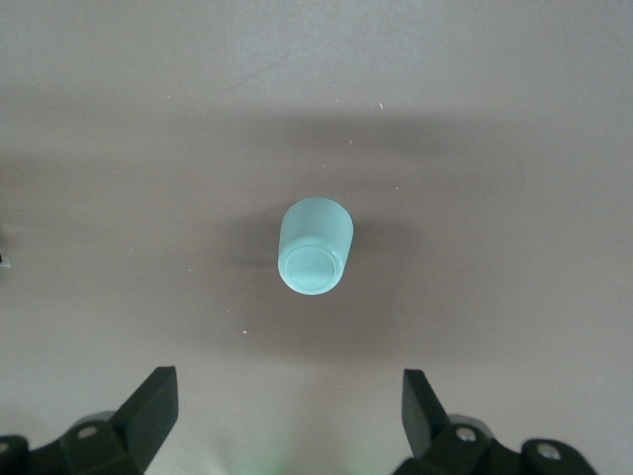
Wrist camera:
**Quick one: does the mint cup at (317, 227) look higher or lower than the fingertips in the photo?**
Higher.

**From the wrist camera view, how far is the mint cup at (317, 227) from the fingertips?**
~7.4 inches.

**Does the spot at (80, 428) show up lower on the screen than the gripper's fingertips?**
Yes.

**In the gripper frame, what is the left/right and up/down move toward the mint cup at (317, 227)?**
0.5 inches to the right / 2.0 inches up.

